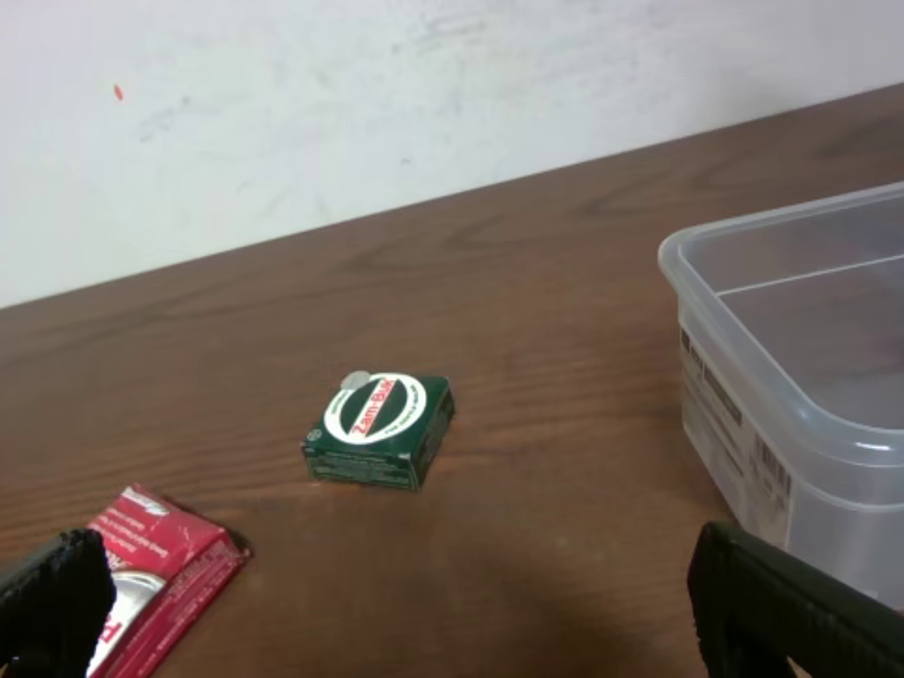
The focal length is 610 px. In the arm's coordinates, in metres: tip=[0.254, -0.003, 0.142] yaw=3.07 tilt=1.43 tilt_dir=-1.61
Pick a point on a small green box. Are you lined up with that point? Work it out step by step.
Small green box: at (370, 445)
Where the gripper would land if lowered vertically: below the image
Offset right in the image ≈ -0.036 m
Offset up in the image ≈ 0.166 m
Image right, in the arm's axes = (cos(yaw), sin(yaw)) = (cos(3.07), sin(3.07)) = (-0.997, 0.072)
Image up, in the arm's axes = (-sin(yaw), cos(yaw)) = (-0.072, -0.997)
Move = offset right × image right + offset up × image up = -0.036 × (-0.997, 0.072) + 0.166 × (-0.072, -0.997) = (0.024, -0.168) m
New position = tip + move = (0.254, -0.003) + (0.024, -0.168) = (0.278, -0.171) m
Length of the move = √(0.024² + (-0.168)²) = 0.170 m
Lined up (within 0.02 m)? 0.170 ≥ 0.02, so no
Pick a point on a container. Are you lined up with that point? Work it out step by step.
Container: at (822, 285)
Where the gripper would land if lowered vertically: below the image
Offset right in the image ≈ 0.181 m
Offset up in the image ≈ 0.180 m
Image right, in the arm's axes = (cos(yaw), sin(yaw)) = (cos(3.07), sin(3.07)) = (-0.997, 0.072)
Image up, in the arm's axes = (-sin(yaw), cos(yaw)) = (-0.072, -0.997)
Move = offset right × image right + offset up × image up = 0.181 × (-0.997, 0.072) + 0.180 × (-0.072, -0.997) = (-0.193, -0.166) m
New position = tip + move = (0.254, -0.003) + (-0.193, -0.166) = (0.061, -0.169) m
Length of the move = √((-0.193)² + (-0.166)²) = 0.255 m
Lined up (within 0.02 m)? 0.255 ≥ 0.02, so no
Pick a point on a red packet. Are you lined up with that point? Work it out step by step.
Red packet: at (174, 554)
Where the gripper would land if lowered vertically: below the image
Offset right in the image ≈ -0.122 m
Offset up in the image ≈ 0.110 m
Image right, in the arm's axes = (cos(yaw), sin(yaw)) = (cos(3.07), sin(3.07)) = (-0.997, 0.072)
Image up, in the arm's axes = (-sin(yaw), cos(yaw)) = (-0.072, -0.997)
Move = offset right × image right + offset up × image up = -0.122 × (-0.997, 0.072) + 0.110 × (-0.072, -0.997) = (0.114, -0.118) m
New position = tip + move = (0.254, -0.003) + (0.114, -0.118) = (0.368, -0.121) m
Length of the move = √(0.114² + (-0.118)²) = 0.164 m
Lined up (within 0.02 m)? 0.164 ≥ 0.02, so no
